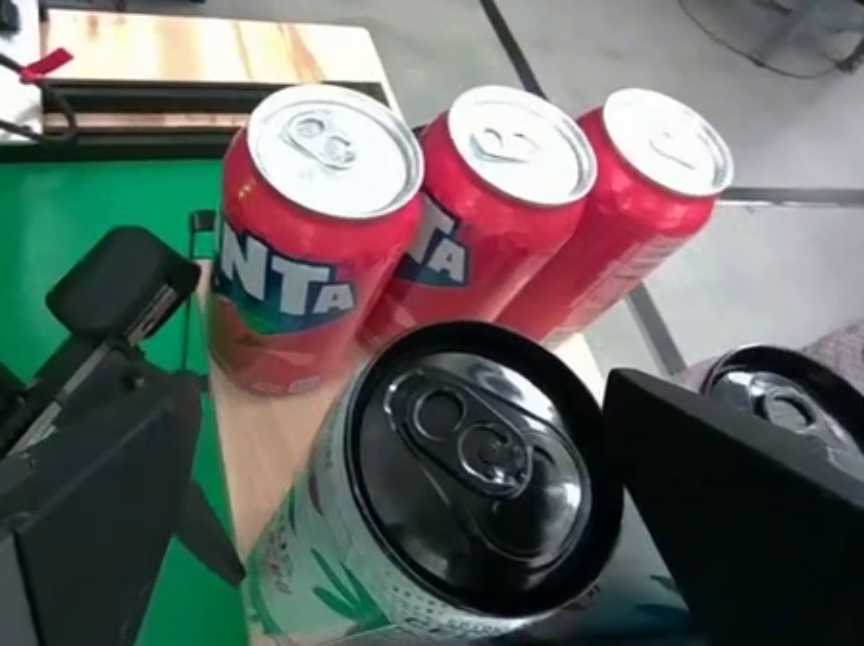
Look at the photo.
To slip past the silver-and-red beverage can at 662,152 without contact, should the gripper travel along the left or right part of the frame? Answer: left
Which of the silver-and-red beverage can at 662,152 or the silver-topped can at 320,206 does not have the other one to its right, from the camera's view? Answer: the silver-and-red beverage can
